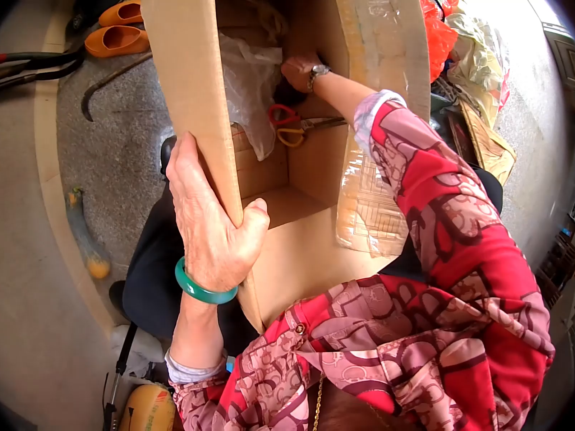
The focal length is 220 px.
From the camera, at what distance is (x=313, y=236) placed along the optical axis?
328 millimetres

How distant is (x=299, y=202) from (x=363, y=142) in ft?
1.223

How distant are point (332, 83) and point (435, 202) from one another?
0.220 metres

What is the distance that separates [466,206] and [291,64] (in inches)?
14.01

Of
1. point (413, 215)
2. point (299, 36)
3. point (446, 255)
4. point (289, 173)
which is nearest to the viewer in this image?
point (446, 255)

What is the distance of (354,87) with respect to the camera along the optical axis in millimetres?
248

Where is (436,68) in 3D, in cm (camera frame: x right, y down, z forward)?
(33.8, -32.8, 32.9)

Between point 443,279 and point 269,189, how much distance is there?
517 mm

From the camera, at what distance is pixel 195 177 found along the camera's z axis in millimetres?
159

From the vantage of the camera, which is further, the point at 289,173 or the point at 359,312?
the point at 289,173

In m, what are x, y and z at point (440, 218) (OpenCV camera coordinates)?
(0.118, 0.002, 0.141)

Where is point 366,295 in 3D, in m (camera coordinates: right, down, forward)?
(0.073, 0.073, 0.185)

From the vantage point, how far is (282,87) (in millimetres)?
445

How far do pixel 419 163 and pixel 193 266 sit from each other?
215 millimetres

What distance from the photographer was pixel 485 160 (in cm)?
37.4

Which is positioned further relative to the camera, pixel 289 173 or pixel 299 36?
pixel 289 173

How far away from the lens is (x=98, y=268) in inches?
23.09

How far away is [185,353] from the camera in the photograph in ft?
0.684

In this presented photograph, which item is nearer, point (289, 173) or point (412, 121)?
point (412, 121)

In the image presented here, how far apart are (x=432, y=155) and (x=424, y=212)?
0.049m

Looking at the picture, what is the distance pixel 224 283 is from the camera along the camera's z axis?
0.174m

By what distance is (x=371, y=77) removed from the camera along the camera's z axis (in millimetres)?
272

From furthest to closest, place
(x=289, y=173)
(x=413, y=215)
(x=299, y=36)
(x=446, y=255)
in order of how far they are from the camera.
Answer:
(x=289, y=173) > (x=299, y=36) > (x=413, y=215) > (x=446, y=255)
